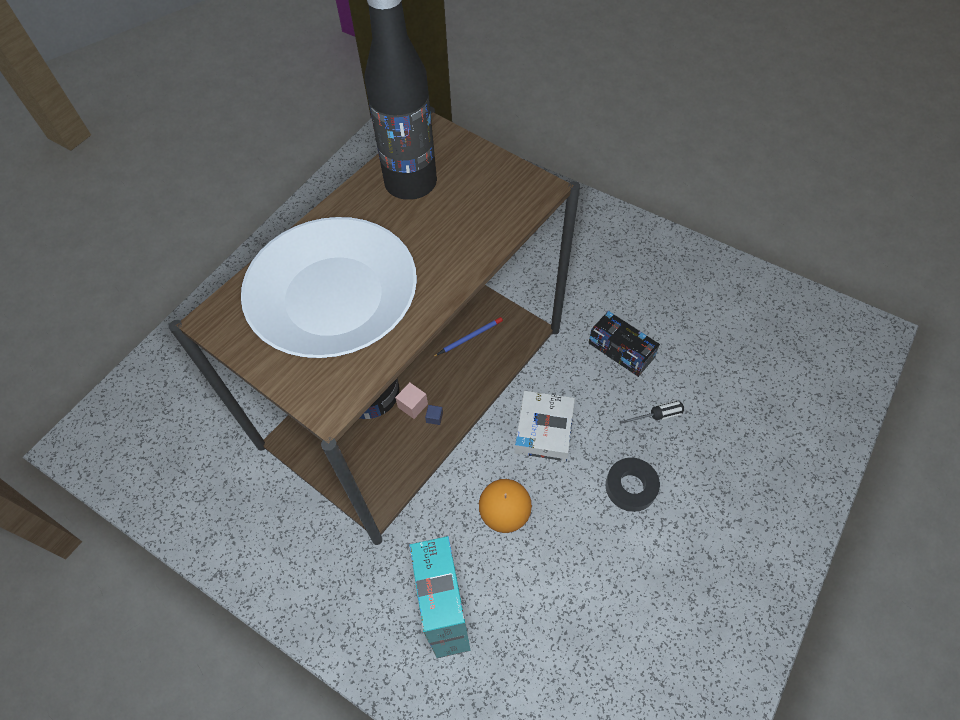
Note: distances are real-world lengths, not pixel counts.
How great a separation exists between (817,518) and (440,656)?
0.500 m

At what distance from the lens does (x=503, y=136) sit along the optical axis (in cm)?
257.5

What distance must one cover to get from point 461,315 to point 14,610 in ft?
4.932

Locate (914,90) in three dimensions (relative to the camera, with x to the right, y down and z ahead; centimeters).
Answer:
(167.1, -103.7, 266.1)

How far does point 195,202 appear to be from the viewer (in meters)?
2.435

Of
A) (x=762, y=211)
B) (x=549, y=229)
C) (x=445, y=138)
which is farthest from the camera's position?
(x=762, y=211)

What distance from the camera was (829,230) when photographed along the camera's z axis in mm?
2312

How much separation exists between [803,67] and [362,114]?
175.0 cm

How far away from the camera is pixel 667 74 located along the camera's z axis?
2738mm

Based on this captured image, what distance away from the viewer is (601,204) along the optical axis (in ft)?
3.798

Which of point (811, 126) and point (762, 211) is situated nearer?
point (762, 211)

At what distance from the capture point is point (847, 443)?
0.928m

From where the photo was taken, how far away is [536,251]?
1109 mm

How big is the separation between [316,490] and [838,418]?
71.3 centimetres

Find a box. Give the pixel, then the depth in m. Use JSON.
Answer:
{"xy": [623, 343], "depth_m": 0.969}

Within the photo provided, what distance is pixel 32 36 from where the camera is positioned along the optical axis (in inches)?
108.92

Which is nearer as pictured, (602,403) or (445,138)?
(445,138)

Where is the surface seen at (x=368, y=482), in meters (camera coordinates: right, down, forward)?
(-0.146, 0.160, 0.904)
